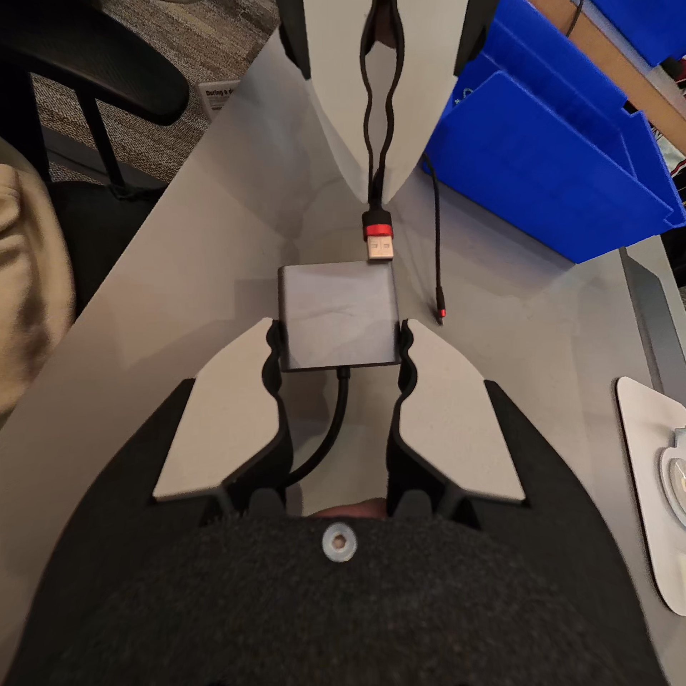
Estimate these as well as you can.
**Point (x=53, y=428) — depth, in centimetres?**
13.3 cm from the camera.

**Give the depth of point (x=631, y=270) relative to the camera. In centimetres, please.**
47.1 cm from the camera.

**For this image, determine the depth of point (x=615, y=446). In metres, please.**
Looks like 0.304 m.

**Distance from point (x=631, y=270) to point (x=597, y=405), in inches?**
Best guess: 12.2 in.

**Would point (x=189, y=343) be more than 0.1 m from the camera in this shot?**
yes

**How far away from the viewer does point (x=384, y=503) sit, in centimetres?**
About 10.9 cm from the camera.

